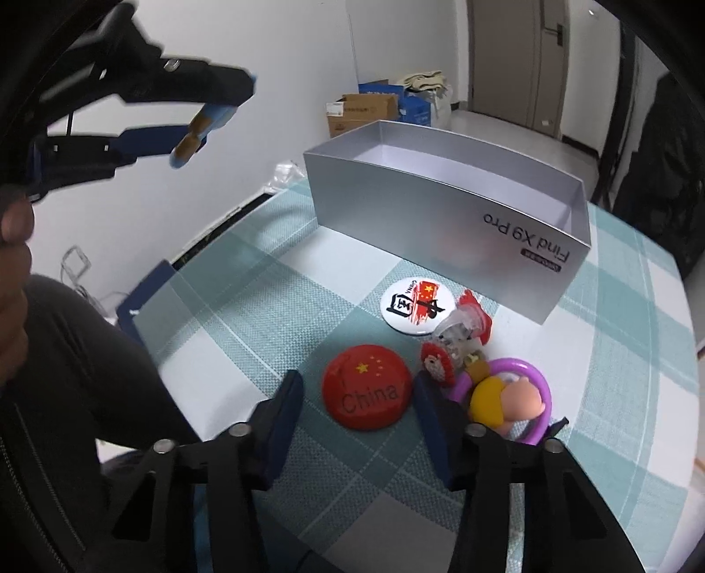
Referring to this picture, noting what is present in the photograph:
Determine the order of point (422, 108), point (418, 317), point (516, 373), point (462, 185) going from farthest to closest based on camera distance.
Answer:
point (422, 108) → point (462, 185) → point (418, 317) → point (516, 373)

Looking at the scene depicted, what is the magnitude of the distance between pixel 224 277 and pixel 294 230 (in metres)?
0.07

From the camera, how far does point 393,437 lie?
11.0 centimetres

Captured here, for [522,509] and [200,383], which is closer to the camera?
[522,509]

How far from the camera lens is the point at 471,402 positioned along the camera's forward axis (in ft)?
0.33

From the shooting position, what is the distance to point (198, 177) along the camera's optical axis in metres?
0.71

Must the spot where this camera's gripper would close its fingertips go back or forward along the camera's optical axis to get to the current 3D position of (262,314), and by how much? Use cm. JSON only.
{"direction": "forward", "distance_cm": 2.9}

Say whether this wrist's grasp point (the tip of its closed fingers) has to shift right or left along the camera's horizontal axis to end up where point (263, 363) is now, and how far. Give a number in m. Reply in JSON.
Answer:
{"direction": "left", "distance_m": 0.053}

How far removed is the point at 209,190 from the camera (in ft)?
2.55

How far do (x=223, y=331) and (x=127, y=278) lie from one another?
858mm

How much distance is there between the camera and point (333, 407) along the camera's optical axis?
112mm

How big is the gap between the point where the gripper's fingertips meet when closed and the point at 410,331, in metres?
0.04

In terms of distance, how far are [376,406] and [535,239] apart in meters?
0.11

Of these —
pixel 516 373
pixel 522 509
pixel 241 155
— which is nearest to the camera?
pixel 522 509

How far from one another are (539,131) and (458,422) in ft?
8.33

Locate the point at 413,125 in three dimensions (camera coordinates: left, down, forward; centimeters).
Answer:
(-4.5, -15.2, 18.9)

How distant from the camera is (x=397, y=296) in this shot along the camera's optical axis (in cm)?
15.3

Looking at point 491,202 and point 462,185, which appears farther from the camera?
point 462,185

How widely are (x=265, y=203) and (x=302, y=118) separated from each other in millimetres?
935

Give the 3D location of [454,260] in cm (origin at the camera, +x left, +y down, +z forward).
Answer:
(-5.6, -2.7, 15.0)

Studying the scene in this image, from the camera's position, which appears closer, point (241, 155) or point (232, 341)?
point (232, 341)

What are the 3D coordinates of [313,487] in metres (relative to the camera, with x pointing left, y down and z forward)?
(0.020, 0.078, 0.098)

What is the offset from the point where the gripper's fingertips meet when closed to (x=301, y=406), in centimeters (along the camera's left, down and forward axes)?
(2.7, 0.8, -1.4)

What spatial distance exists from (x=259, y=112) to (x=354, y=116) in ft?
1.20

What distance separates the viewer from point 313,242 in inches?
7.69

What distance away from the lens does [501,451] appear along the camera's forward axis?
0.06 m

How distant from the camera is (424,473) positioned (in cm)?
9.8
